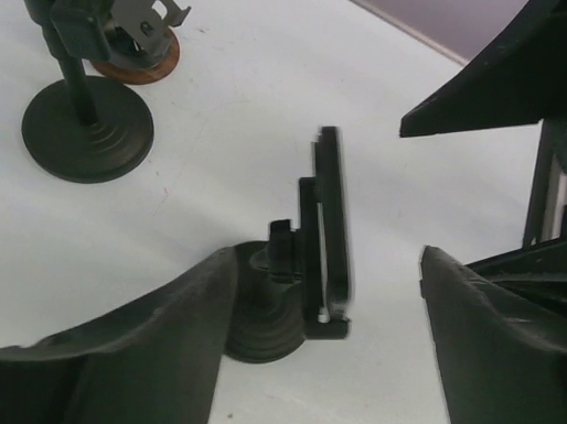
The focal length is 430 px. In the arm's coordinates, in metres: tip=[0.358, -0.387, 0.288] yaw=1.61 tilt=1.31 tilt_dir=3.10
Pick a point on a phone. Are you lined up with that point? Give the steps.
Phone: at (330, 218)
Spot straight below the gripper: (319, 256)
Gap right in the image ≈ 0.004 m
Gap up in the image ≈ 0.015 m
Image right, in the arm's axes = (cos(yaw), sin(yaw)) = (cos(1.61), sin(1.61)) = (-0.039, 0.999)
Image up, in the arm's axes = (-sin(yaw), cos(yaw)) = (-0.999, -0.039)
Move = gap right * image right + gap up * image up = 0.004 * (-0.039, 0.999) + 0.015 * (-0.999, -0.039) = (-0.015, 0.003) m
New position = tip + move = (0.358, -0.387) + (-0.015, 0.003) = (0.343, -0.384) m
Distance to move = sqrt((-0.015)^2 + 0.003^2) = 0.015 m
Lined up (within 0.02 m)? 0.015 < 0.02, so yes
